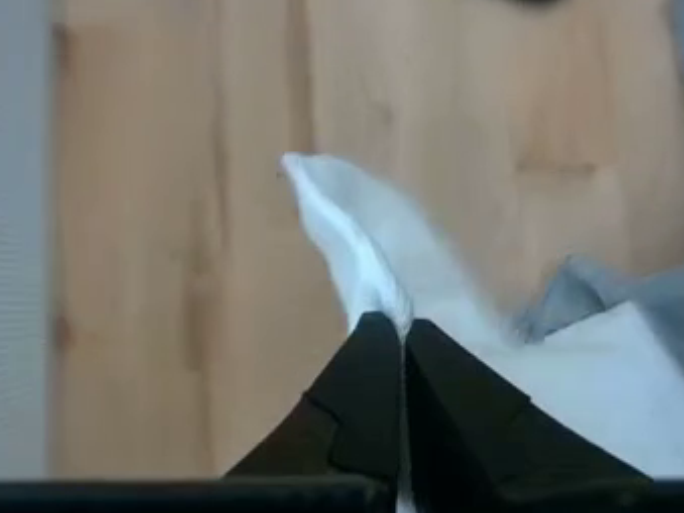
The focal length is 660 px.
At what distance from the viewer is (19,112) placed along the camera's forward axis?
281mm

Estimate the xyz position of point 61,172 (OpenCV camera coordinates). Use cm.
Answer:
(-14.1, -4.2, 32.5)

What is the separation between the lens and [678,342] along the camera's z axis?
0.878 ft

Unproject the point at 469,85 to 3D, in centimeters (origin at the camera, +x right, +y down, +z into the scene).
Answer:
(5.9, -8.0, 30.3)

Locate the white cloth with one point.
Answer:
[362, 289]

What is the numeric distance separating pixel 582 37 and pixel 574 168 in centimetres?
6.2

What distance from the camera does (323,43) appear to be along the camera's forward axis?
0.315m

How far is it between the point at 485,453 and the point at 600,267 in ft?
0.791

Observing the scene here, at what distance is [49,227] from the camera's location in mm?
310

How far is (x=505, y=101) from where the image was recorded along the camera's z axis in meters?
0.300

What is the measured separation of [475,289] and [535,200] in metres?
0.049

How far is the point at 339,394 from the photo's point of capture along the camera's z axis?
0.077 m

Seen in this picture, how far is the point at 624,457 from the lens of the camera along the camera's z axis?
0.786ft

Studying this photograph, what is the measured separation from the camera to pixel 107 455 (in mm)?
307

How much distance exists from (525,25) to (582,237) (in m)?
0.103
